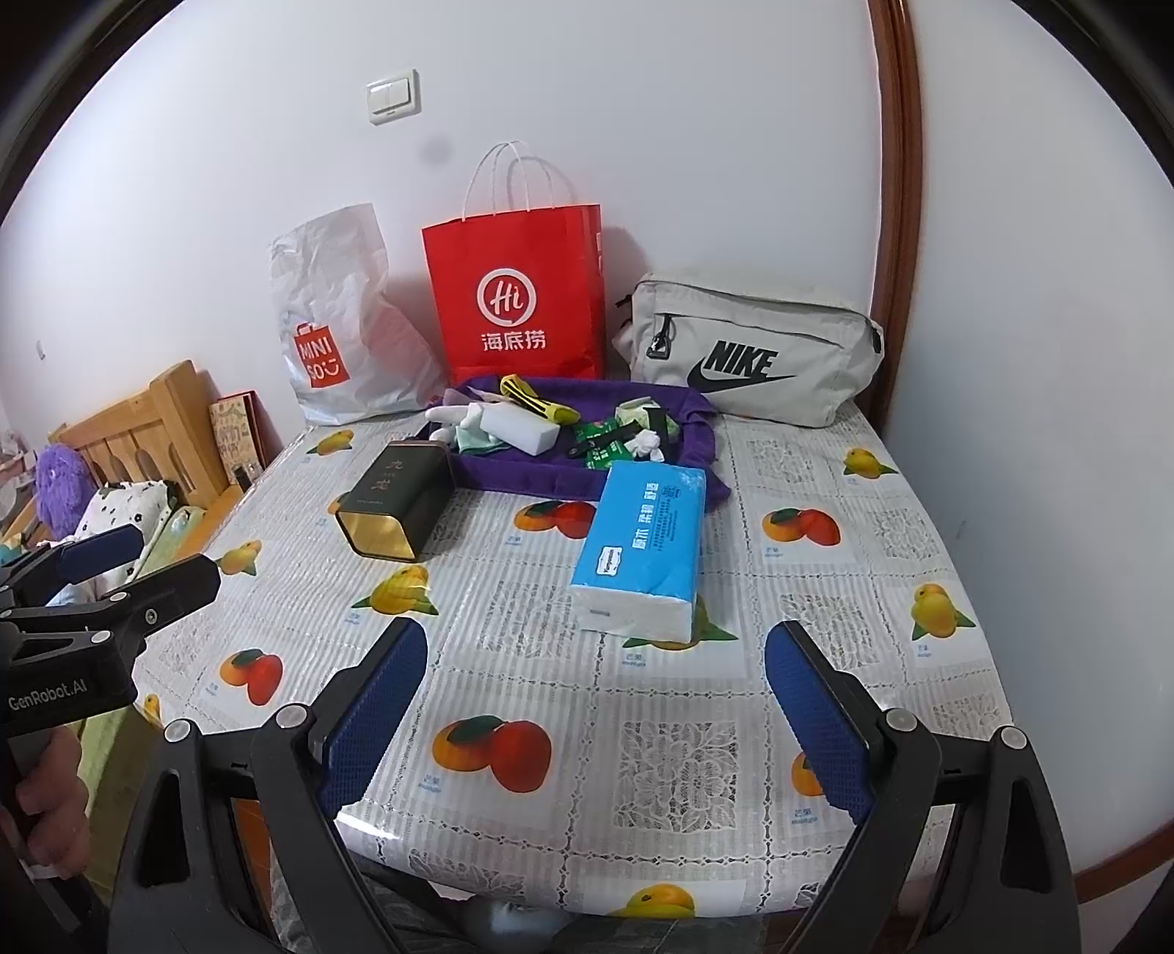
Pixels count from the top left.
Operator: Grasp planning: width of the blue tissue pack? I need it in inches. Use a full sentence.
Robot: The estimated width of the blue tissue pack is 3.4 inches.
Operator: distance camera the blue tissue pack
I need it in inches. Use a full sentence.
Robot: The camera is separated from the blue tissue pack by 12.1 inches.
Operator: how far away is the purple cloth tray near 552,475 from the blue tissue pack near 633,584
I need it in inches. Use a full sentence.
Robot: The vector from the blue tissue pack near 633,584 to the purple cloth tray near 552,475 has a length of 7.3 inches.
